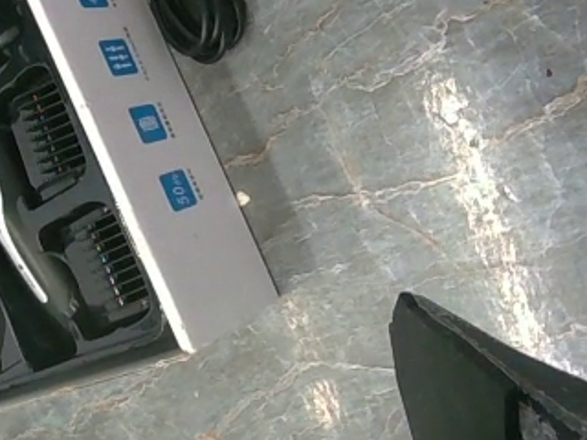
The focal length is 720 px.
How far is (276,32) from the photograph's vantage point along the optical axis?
0.28m

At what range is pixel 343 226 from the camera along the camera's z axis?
28.5 cm

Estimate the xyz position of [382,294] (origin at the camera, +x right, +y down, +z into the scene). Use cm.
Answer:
(3.4, 2.9, 28.4)

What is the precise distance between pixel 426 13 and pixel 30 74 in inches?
6.24

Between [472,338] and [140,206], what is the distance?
0.18 m

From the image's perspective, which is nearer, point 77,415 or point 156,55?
point 156,55

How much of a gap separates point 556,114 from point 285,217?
4.39 inches

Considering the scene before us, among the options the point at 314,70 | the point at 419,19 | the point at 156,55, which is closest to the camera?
the point at 419,19

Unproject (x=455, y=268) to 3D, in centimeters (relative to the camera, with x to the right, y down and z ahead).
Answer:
(5.7, 1.7, 26.5)

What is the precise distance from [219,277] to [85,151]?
7.4cm

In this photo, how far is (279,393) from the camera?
32.6 centimetres

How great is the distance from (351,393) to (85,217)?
5.27 inches

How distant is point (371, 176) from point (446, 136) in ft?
0.11

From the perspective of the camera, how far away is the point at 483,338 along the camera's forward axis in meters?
0.12

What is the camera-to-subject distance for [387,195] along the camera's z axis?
0.27 metres

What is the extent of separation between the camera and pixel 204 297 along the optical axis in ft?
0.93

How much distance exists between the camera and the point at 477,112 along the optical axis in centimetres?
24.5

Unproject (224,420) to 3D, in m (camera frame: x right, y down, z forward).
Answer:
(-0.034, 0.098, 0.350)

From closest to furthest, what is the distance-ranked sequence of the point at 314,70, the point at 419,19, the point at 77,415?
the point at 419,19 → the point at 314,70 → the point at 77,415

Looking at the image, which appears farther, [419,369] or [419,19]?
[419,19]

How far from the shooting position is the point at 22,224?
0.32 metres

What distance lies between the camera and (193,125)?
307 millimetres

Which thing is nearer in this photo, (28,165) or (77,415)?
(28,165)
